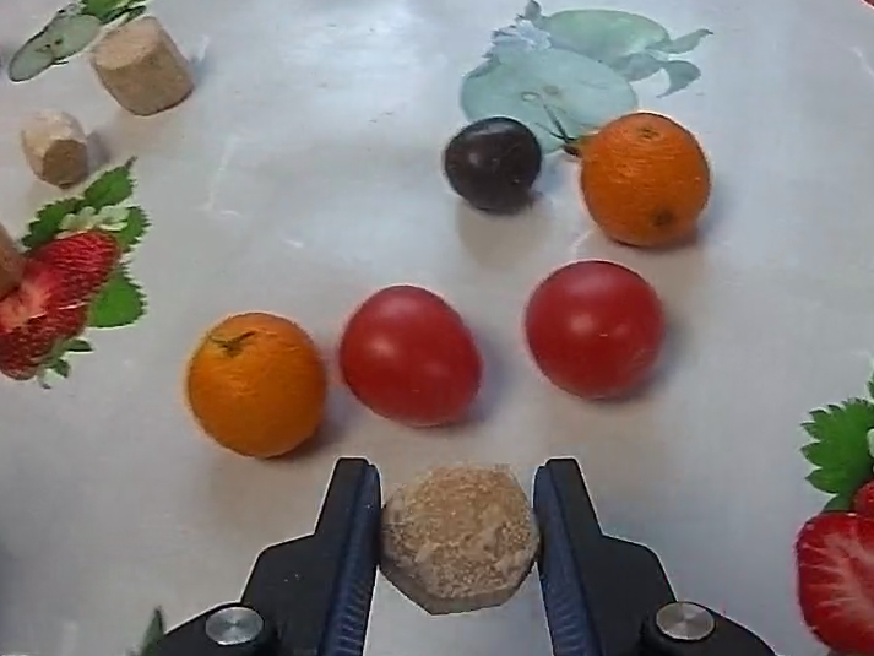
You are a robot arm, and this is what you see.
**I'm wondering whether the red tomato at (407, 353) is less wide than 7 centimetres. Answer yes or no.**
yes

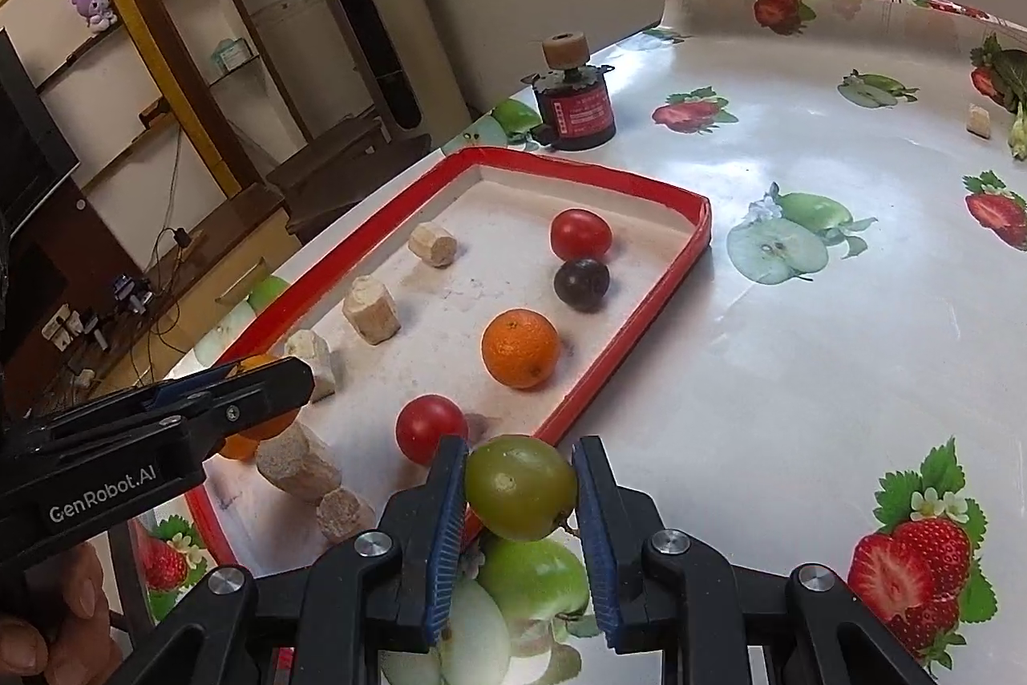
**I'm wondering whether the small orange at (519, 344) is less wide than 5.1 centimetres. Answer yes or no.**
yes

